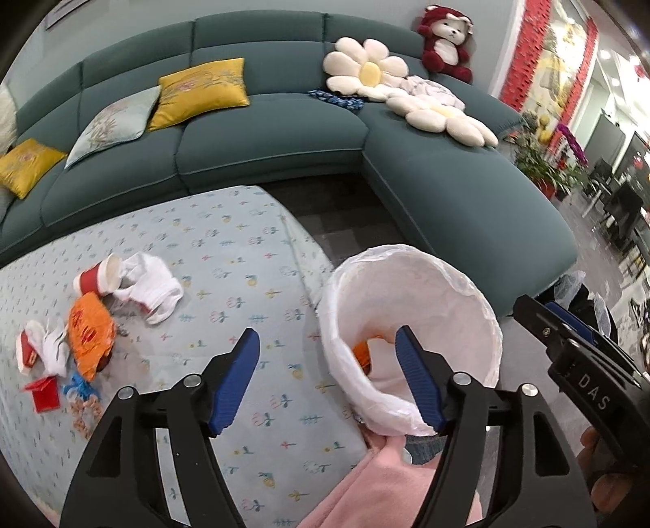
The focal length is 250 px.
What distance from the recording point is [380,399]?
21.7 centimetres

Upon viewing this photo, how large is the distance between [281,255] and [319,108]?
77.0 centimetres

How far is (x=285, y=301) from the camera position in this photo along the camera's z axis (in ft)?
1.030

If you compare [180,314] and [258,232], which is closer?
[180,314]

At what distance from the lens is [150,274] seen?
0.278m

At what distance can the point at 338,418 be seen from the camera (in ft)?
0.762

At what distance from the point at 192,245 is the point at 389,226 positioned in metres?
0.878

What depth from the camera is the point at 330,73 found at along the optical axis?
1023mm

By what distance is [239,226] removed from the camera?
38.6 cm

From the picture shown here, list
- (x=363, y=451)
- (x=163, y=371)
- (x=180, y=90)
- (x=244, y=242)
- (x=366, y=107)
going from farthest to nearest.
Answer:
(x=366, y=107) → (x=180, y=90) → (x=244, y=242) → (x=163, y=371) → (x=363, y=451)

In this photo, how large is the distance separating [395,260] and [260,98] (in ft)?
3.179

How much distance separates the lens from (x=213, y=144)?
27.10 inches

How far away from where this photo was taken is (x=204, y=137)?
689 millimetres

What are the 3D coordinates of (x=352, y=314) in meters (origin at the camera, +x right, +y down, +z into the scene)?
(0.044, 0.083, 0.405)

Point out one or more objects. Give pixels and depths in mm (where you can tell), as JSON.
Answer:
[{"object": "pink sleeve", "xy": [378, 483]}, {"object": "teal sofa", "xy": [264, 134], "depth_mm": 735}, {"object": "white bag", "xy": [410, 284], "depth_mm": 398}, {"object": "red paper cup", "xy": [96, 276]}, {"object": "pale blue patterned cloth", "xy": [244, 252], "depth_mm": 355}, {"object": "plush toy", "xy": [445, 41]}]

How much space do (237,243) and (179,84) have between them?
938 mm

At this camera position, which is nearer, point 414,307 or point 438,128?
point 414,307

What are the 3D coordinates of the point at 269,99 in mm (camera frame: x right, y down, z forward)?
(-235, -690, 869)
